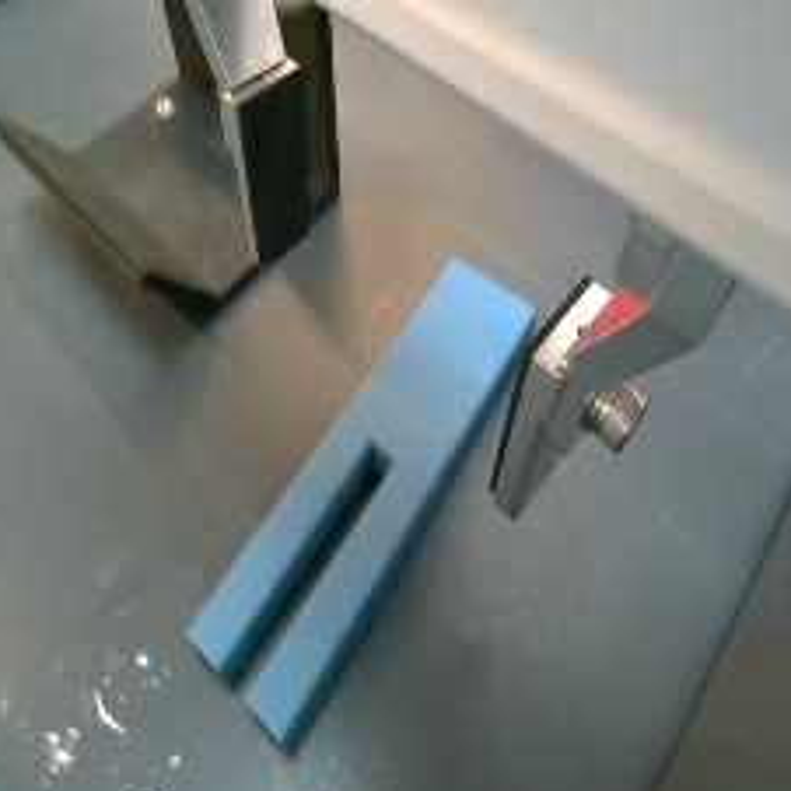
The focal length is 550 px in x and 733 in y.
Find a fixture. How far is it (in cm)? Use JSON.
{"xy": [141, 194], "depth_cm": 26.4}
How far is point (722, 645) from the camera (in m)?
0.171
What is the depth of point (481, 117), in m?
0.291
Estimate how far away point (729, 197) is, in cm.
6.1
